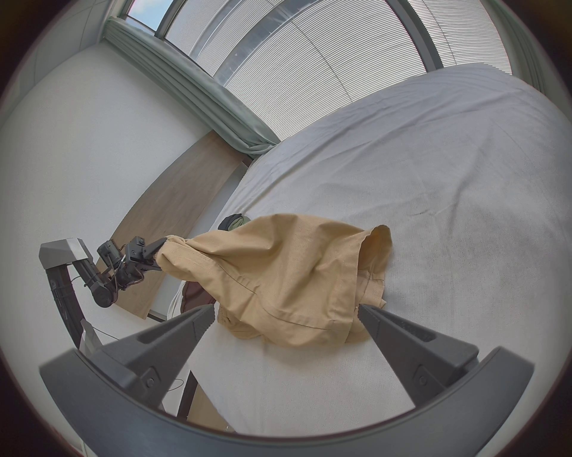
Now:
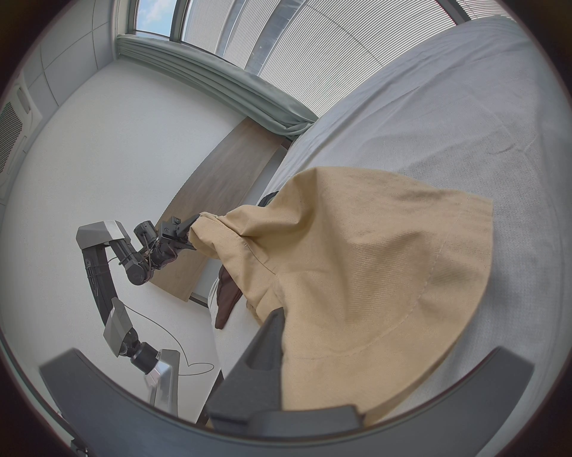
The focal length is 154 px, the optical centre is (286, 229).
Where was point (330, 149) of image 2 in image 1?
[290, 182]
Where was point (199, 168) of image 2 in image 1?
[159, 178]
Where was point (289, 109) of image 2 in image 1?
[254, 129]
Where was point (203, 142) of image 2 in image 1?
[165, 150]
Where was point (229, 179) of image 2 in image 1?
[189, 193]
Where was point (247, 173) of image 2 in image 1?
[207, 188]
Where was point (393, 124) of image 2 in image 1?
[344, 174]
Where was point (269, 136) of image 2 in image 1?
[231, 152]
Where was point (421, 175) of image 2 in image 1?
[356, 225]
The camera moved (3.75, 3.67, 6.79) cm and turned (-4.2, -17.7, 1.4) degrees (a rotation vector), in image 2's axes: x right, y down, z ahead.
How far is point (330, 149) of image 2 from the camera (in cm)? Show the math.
Match in image 1: (290, 182)
Lens distortion: too large to triangulate
Depth ≈ 44.3 cm
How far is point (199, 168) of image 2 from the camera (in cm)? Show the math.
Match in image 1: (159, 178)
Lens distortion: too large to triangulate
Depth ≈ 92.1 cm
